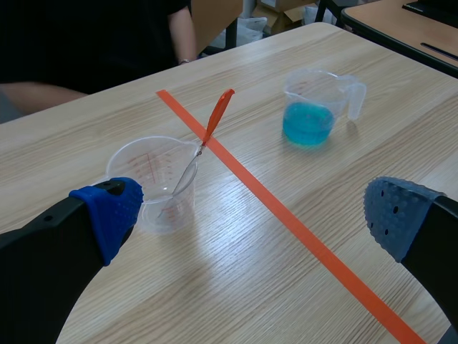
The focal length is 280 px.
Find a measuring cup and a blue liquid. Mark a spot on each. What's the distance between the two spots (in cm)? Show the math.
Measuring cup: at (318, 94), depth ≈ 45.1 cm
Blue liquid: at (308, 122), depth ≈ 40.2 cm
Difference across the image ≈ 6.2 cm
Depth difference = 45.1 − 40.2 = 4.9 cm
Total distance = √(difference across the image² + depth difference²) = √(6.2² + 4.9²) = 7.9 cm
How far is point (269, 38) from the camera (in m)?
0.689
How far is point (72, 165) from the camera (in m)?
0.403
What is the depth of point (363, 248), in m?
0.334
